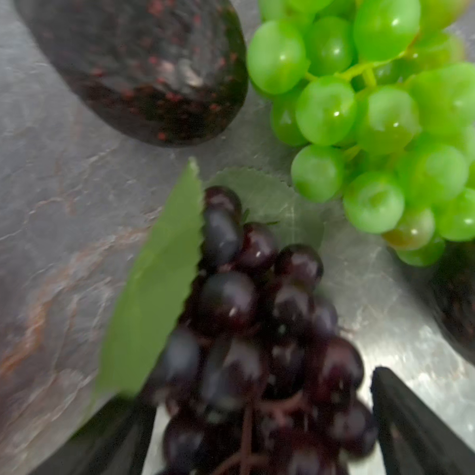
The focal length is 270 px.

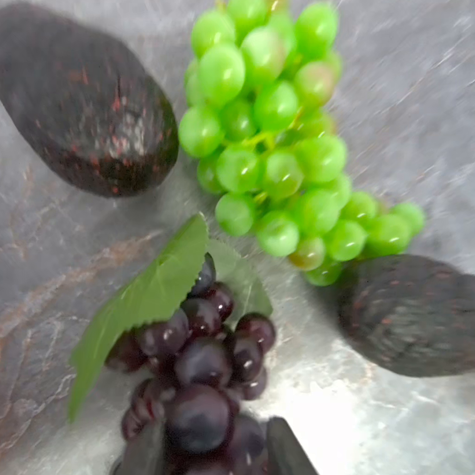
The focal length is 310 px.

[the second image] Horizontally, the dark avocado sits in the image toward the left.
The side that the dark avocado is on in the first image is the left.
